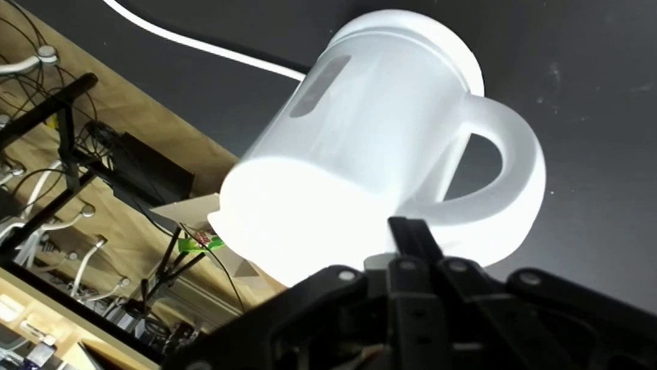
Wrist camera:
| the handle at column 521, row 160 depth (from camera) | 23.8 cm. |
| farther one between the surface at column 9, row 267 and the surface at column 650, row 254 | The surface at column 9, row 267. |
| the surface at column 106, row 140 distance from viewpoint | 196.7 cm. |
